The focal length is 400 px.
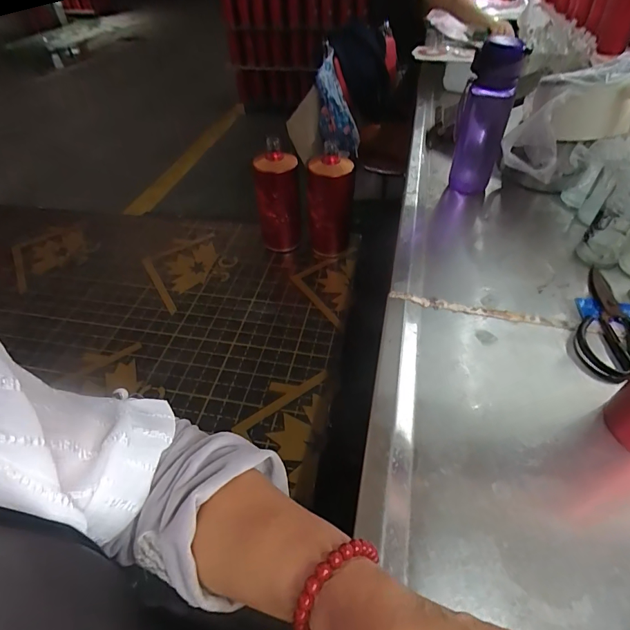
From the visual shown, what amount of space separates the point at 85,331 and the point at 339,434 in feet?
1.545

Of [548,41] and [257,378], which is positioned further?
[548,41]

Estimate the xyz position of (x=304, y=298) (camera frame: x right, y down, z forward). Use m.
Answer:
(-0.018, -0.029, 0.708)

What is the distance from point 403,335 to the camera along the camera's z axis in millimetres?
475

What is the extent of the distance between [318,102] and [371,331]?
1.122 meters

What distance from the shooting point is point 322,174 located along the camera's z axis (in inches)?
26.99

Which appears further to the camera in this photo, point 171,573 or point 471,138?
point 471,138

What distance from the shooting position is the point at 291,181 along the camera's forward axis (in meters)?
0.708

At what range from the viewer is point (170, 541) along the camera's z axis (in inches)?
9.46

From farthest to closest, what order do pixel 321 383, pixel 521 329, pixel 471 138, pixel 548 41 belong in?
pixel 548 41 → pixel 471 138 → pixel 321 383 → pixel 521 329

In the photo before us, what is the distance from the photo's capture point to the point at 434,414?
0.407 m

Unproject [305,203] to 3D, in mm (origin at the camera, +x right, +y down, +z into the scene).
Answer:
(-17, -207, 734)

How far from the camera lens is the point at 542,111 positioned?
0.593 meters

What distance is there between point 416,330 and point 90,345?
1.744 ft

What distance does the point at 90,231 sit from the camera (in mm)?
863

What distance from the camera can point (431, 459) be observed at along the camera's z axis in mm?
376

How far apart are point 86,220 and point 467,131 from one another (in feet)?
2.656

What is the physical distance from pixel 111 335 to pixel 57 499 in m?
0.517

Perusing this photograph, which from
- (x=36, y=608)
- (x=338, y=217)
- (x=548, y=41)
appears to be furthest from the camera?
(x=548, y=41)

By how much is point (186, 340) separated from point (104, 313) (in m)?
0.177

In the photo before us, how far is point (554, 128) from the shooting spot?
0.610m

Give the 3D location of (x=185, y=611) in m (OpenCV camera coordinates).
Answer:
(-0.094, 0.215, 0.287)
